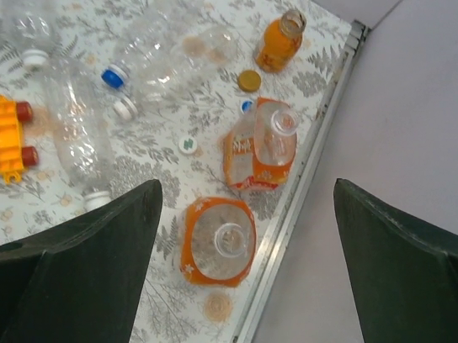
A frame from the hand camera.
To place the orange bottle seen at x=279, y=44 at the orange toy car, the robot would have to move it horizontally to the left in the image.
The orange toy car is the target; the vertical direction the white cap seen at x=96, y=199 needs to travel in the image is up.
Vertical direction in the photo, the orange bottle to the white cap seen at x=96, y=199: down.
